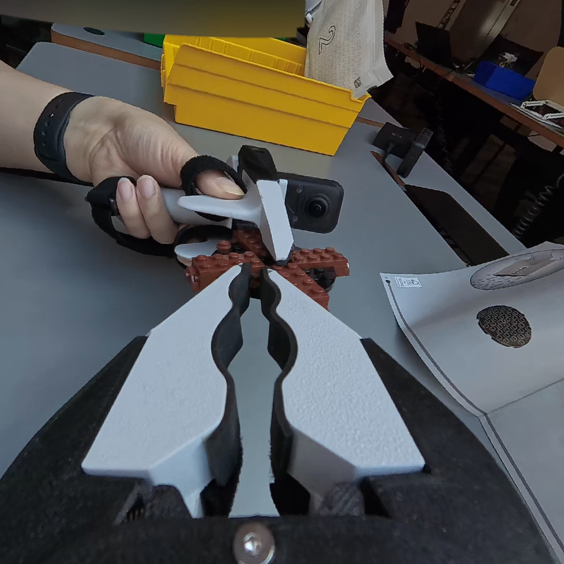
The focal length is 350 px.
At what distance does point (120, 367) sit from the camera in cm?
8.3

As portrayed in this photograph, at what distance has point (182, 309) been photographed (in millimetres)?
105

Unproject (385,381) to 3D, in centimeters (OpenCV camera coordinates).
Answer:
(2.4, 2.4, 8.3)

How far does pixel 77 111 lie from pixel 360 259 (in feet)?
0.993

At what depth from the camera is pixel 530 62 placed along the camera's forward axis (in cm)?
270.4

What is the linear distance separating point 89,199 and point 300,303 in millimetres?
193

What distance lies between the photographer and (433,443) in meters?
0.069

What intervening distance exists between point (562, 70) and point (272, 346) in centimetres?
234.5

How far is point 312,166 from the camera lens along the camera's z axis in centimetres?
56.0

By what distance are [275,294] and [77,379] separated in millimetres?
162

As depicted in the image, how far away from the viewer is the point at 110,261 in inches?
11.18

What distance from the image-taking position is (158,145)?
231 millimetres

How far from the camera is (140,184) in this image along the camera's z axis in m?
0.226

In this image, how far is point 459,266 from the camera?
0.477 meters

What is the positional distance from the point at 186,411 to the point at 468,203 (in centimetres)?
70.9

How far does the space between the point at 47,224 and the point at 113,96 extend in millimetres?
314

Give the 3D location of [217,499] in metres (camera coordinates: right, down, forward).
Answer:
(-0.036, 0.120, 0.184)

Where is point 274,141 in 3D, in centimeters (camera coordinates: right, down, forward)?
(-1.5, -22.0, 57.1)
